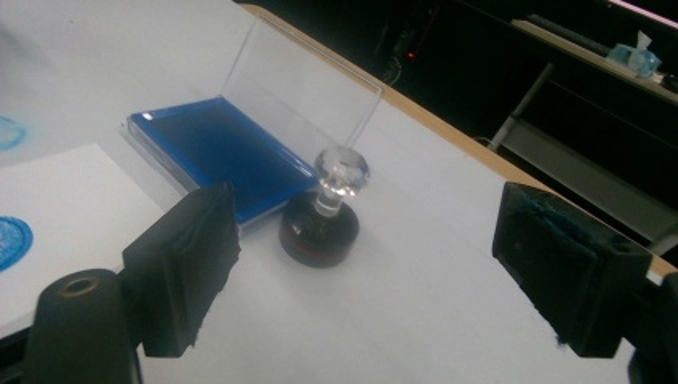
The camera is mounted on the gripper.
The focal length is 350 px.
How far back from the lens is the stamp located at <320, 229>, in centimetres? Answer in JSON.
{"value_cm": 22.5}
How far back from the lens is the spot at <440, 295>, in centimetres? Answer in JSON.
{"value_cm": 24.7}
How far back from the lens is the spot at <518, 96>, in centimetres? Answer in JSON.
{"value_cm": 155.8}
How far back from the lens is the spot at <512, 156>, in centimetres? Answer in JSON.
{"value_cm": 169.5}
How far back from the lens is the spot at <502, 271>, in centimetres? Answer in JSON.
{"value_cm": 28.8}
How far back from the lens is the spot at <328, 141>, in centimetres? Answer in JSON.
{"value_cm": 28.2}
